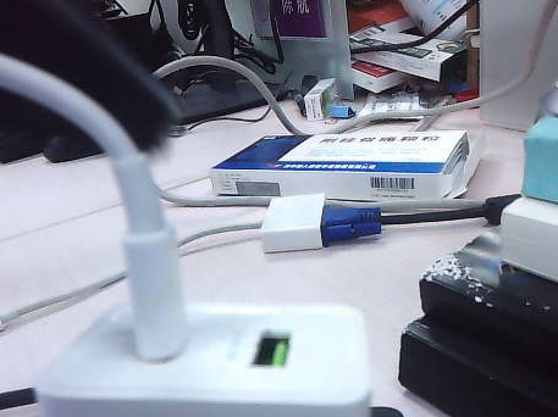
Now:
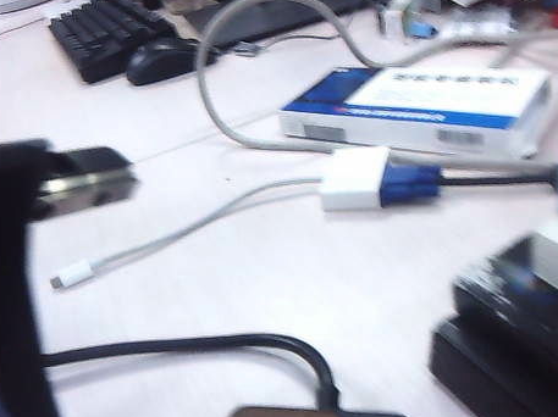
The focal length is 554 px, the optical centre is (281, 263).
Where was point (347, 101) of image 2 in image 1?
[280, 159]
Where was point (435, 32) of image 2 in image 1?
[352, 113]
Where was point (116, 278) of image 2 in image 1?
[32, 329]
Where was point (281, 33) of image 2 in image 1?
[203, 119]
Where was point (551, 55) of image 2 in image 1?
[461, 126]
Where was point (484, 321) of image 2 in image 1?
[456, 314]
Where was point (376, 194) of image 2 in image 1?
[318, 231]
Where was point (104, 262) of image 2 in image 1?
[17, 314]
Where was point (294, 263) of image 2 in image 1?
[238, 300]
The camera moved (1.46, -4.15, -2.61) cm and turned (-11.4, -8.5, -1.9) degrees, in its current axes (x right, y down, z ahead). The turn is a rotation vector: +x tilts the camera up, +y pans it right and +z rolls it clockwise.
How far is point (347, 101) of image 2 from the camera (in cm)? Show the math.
Match in image 1: (280, 159)
Lens distortion: small
Without the rotation = (280, 159) rotated by (11.4, 8.5, 1.9) degrees = (371, 38)
Parallax in y = 38 − 101 = -63 px
Pixels from centre = 38 − 263 = -225 px
Depth = (focal length × move down − pixels from centre × move ahead) / parallax = (554 × (-4.15) − (-225) × (-2.61)) / (-63) = (-2299.1 − 587.25) / (-63) = -2886.35 / (-63) = 45.8 cm
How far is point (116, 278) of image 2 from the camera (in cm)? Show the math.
Match in image 1: (32, 329)
Lens distortion: small
Without the rotation = (32, 329) rotated by (11.4, 8.5, 1.9) degrees = (126, 211)
Parallax in y = 211 − 278 = -67 px
Pixels from centre = 211 − 263 = -52 px
Depth = (focal length × move down − pixels from centre × move ahead) / parallax = (554 × (-4.15) − (-52) × (-2.61)) / (-67) = (-2299.1 − 135.72) / (-67) = -2434.82 / (-67) = 36.3 cm
